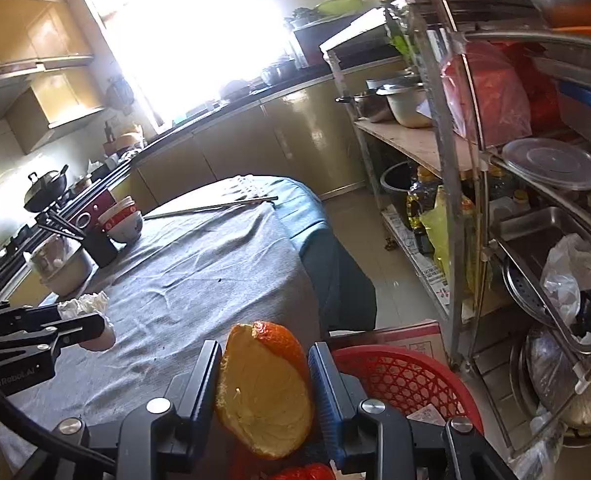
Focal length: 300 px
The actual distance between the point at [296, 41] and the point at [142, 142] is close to 50.3 inches.
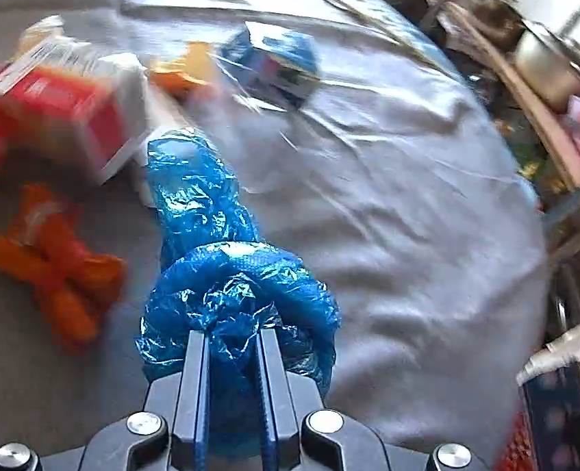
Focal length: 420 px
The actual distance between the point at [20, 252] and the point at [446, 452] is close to 6.9 inches.
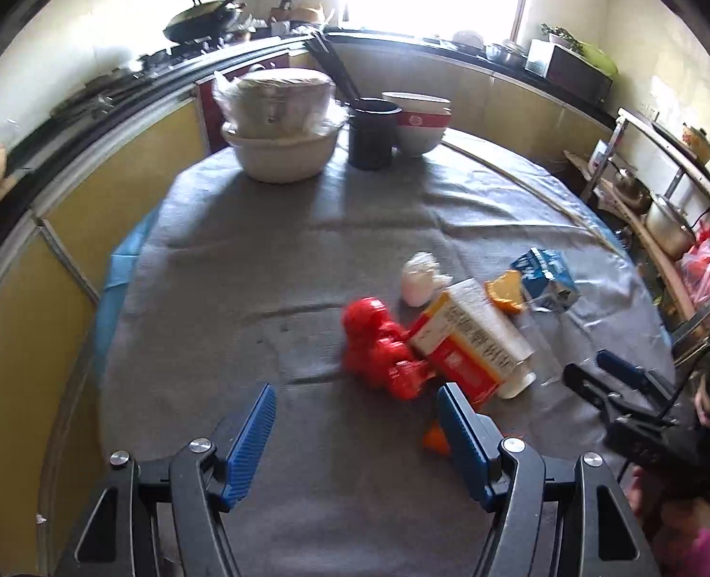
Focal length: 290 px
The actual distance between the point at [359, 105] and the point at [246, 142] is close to 7.0 inches.
